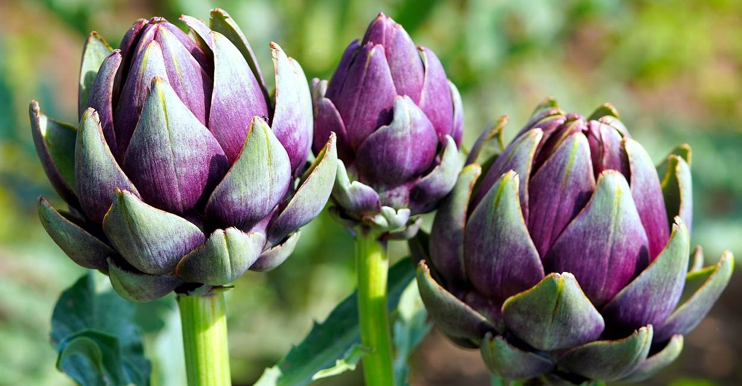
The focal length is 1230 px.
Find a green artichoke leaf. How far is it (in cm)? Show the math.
Location: (552, 314)
Edge pixels: (502, 311), (602, 318)
Apparent span = sqrt((602 - 502)^2 + (318 - 311)^2) = 100 px
Real span: about 3.4 cm
Depth = focal length * real span / apparent span = 1230 * 3.4 / 100 = 41.8 cm
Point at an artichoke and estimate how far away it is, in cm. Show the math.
Location: (181, 160)
Edge pixels: (41, 218), (310, 104)
Apparent span = sqrt((310 - 41)^2 + (218 - 104)^2) = 292 px
Real span: about 9.3 cm
Depth = focal length * real span / apparent span = 1230 * 9.3 / 292 = 39.2 cm
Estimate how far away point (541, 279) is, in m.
0.420
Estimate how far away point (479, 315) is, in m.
0.428
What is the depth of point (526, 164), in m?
0.431
